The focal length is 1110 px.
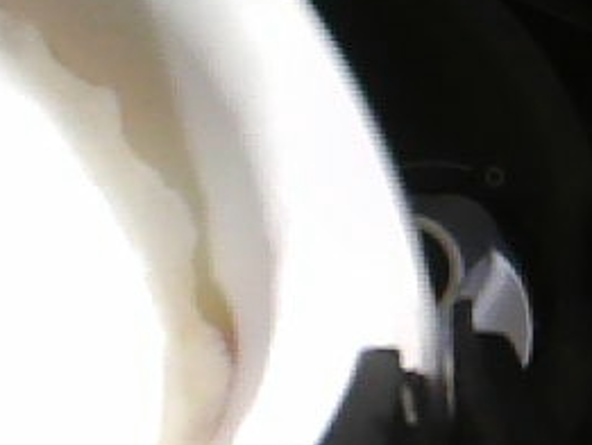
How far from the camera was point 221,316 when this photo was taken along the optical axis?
0.491 feet

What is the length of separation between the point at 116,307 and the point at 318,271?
3.1cm

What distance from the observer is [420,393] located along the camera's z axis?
0.331ft

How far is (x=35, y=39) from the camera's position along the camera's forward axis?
152mm

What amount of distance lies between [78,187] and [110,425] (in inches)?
1.26

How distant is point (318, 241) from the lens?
5.40 inches

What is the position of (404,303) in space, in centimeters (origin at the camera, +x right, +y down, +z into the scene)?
(1.2, 0.9, 12.4)

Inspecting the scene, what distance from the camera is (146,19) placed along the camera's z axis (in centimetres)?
14.5

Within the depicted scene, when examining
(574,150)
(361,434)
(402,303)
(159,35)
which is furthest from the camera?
(574,150)

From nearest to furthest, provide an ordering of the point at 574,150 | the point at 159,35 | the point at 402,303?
the point at 402,303
the point at 159,35
the point at 574,150

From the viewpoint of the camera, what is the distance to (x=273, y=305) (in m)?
0.144

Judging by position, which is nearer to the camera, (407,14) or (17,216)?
(17,216)

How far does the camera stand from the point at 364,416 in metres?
0.097

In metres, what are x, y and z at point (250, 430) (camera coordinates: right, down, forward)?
(-0.006, 0.026, 0.147)

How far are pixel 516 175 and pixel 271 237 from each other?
0.057 meters

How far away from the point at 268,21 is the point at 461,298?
5.3cm

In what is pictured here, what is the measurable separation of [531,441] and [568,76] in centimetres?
10.6

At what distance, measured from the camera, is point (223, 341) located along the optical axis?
15.0 centimetres

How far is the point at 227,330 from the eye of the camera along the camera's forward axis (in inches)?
5.88

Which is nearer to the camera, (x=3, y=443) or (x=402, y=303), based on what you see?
(x=402, y=303)

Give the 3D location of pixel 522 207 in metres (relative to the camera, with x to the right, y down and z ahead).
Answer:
(0.038, -0.002, 0.184)

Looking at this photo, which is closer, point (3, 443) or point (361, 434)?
point (361, 434)
